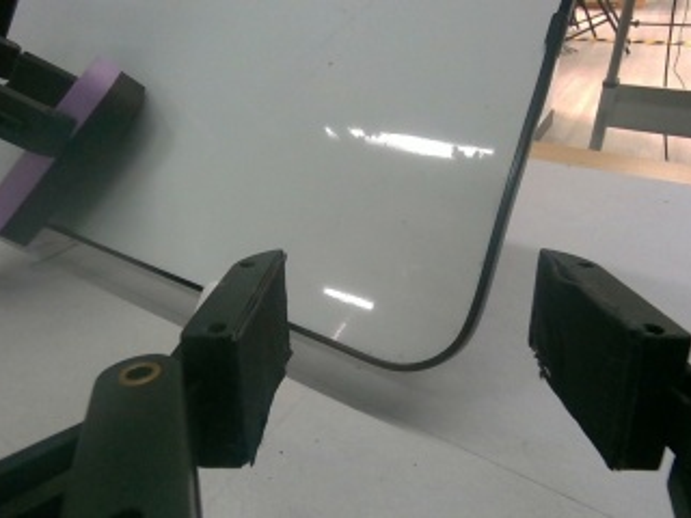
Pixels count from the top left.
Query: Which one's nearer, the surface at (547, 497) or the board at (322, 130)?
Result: surface at (547, 497)
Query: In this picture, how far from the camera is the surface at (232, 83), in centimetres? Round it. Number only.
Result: 25
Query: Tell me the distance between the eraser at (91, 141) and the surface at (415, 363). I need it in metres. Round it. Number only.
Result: 0.20
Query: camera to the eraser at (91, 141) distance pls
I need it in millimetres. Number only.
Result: 250
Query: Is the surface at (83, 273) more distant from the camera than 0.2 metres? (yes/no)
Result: Yes.
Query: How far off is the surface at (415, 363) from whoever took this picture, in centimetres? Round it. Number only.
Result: 18
